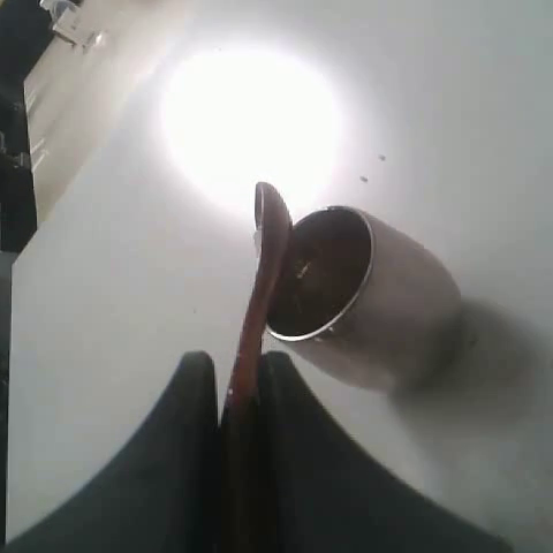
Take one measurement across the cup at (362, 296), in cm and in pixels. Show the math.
True span ≈ 6.8 cm
Endpoints: (320, 369), (401, 232)
Span in the image = √((401 - 320)² + (369 - 232)²) = 159 px
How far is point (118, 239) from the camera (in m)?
0.656
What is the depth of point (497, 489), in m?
0.220
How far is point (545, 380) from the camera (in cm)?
22.5
